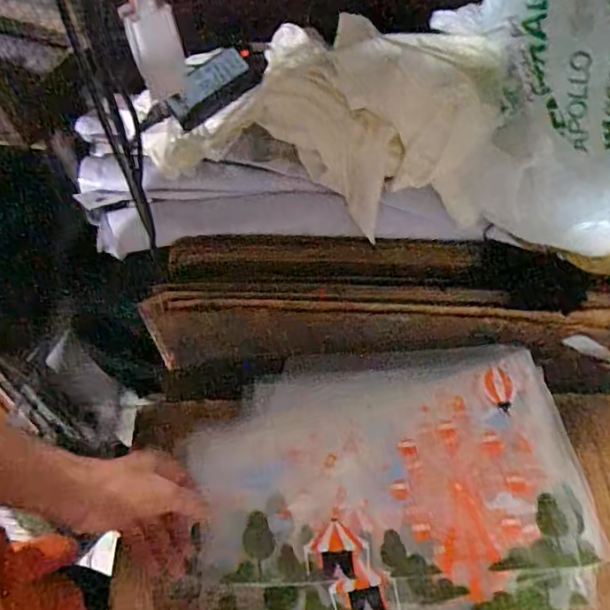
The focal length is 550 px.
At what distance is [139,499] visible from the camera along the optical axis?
1.568 ft

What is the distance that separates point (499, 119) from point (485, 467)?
1.241ft

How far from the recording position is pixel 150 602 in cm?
53.9

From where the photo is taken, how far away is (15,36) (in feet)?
2.66

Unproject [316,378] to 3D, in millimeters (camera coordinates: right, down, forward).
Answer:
(12, 86, 662)

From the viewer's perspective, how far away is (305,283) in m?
0.66

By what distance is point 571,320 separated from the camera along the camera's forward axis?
664 mm

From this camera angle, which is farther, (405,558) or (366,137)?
(366,137)

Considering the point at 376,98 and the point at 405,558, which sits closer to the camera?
the point at 405,558

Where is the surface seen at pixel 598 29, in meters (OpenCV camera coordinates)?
(0.293, -0.276, 0.560)

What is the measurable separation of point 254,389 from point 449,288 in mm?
258

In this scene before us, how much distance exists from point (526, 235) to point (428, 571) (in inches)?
14.01

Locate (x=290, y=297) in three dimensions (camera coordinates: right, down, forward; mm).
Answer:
(-18, -10, 662)

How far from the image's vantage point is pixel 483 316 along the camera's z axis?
2.166ft

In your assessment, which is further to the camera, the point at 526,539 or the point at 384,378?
the point at 384,378

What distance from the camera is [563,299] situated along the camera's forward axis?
66.3 centimetres

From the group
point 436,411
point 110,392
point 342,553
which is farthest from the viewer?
point 110,392

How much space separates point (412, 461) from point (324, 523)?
0.11 m

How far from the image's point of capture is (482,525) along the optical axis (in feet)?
1.90

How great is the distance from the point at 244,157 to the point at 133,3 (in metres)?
0.31

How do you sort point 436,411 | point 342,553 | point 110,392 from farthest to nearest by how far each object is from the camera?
1. point 110,392
2. point 436,411
3. point 342,553

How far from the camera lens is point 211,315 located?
66.9cm

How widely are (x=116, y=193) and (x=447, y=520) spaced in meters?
0.53
